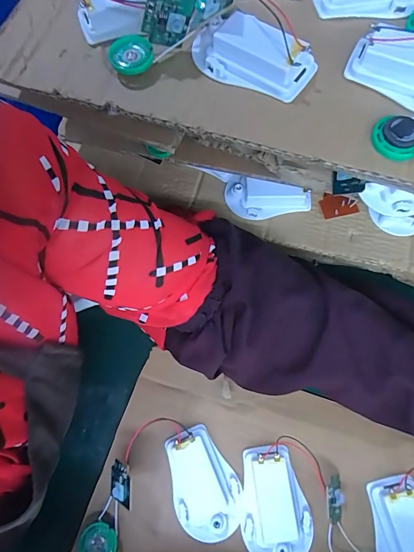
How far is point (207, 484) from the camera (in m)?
0.28
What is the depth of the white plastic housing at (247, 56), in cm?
22.9
